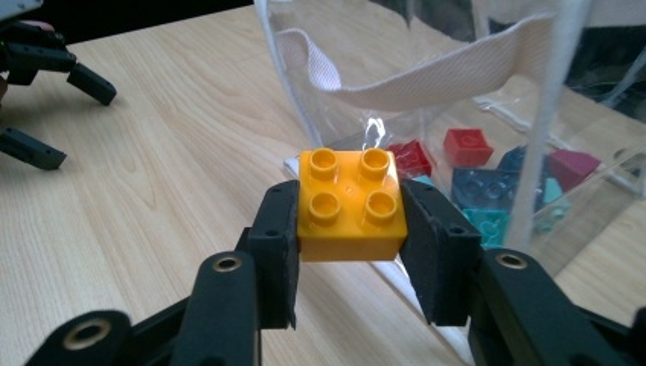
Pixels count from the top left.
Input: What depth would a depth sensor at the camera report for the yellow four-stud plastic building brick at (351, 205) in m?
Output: 0.098 m
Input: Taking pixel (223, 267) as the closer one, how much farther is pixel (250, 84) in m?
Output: 0.314 m
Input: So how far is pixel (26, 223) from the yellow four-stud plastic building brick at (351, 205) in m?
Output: 0.265 m
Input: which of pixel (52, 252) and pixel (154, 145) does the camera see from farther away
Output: pixel (154, 145)
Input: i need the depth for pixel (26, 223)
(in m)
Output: 0.239 m
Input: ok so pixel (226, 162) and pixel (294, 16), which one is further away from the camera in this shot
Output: pixel (226, 162)
